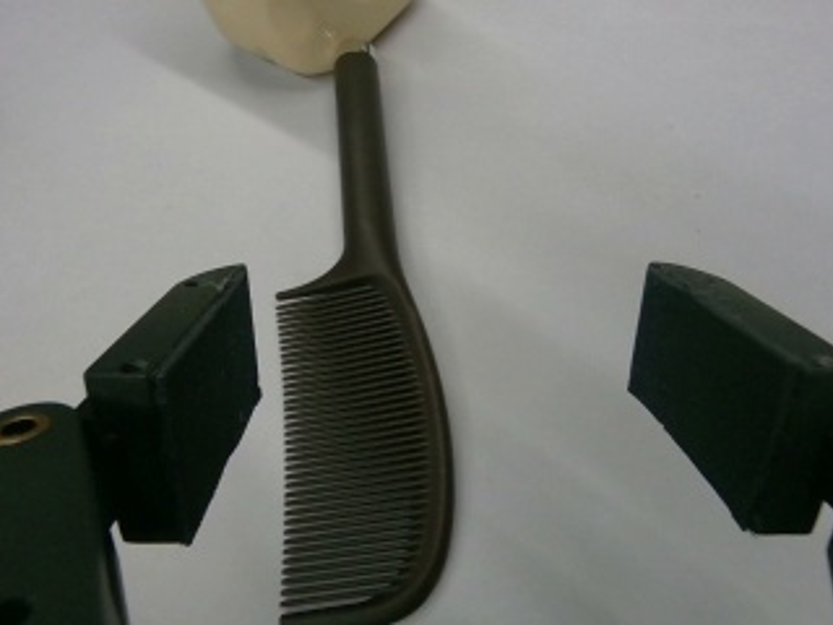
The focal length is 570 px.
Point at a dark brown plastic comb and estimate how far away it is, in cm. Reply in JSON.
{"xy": [365, 420], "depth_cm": 17.7}
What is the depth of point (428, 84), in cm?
24.6
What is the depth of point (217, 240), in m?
0.223
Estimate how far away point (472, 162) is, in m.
0.221
